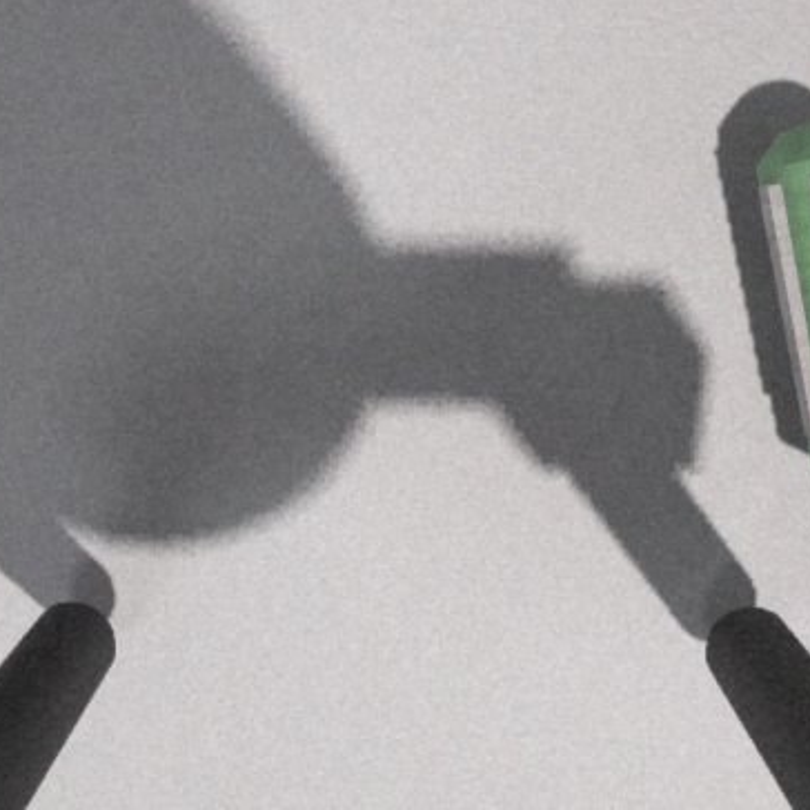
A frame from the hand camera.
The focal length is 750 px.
(1) How far must the jaws travel forward to reach the level of the point at [443, 710]? Reply in plain English.
Solution: Only counting the approach direction, the point at [443, 710] is forward of the fingertip plane by 0.7 centimeters.
(2) You're looking through the wrist camera. How would you move to aim straight at the point at [695, 406]? Reply in plain English.
Solution: Depth aside, aligning with the point at [695, 406] needs a move of 4.0 centimeters right and 3.4 centimeters up.
(3) Which way should you move, and how far in each direction, so you point directly at the point at [141, 110]? Reply in plain English.
Solution: To line the gripper up with the point at [141, 110], it should move 3.5 centimeters left and 7.3 centimeters up.
(4) What's the along-axis gap between the gripper tips and the point at [141, 110]? Reply in plain English.
Solution: Projected onto the approach axis, the distance from the fingertips to the point at [141, 110] comes to 0.8 centimeters.
(5) What's the sideways correction so the jaws line up with the point at [443, 710]? Reply in plain English.
Solution: Taken left-right from the claw, the point at [443, 710] is located 0.6 centimeters right.
